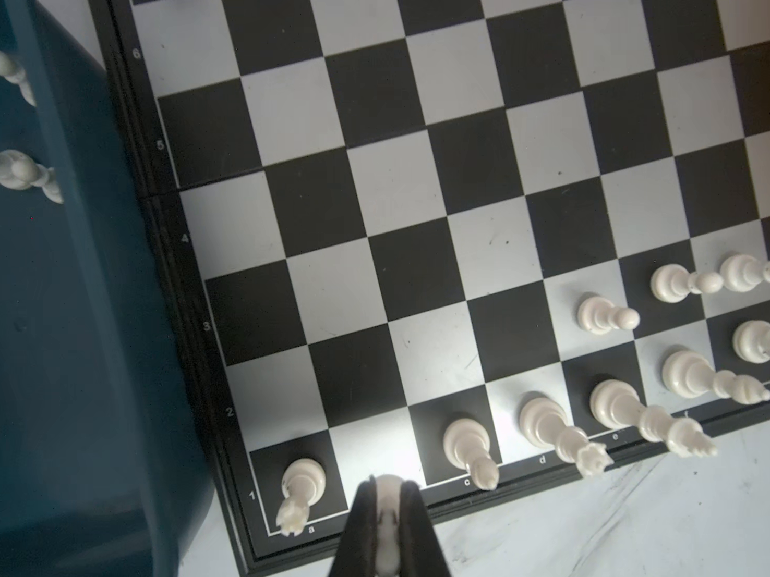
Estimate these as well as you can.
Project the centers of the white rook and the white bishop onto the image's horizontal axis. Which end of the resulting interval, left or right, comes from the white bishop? right
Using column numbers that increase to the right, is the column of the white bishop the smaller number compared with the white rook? no
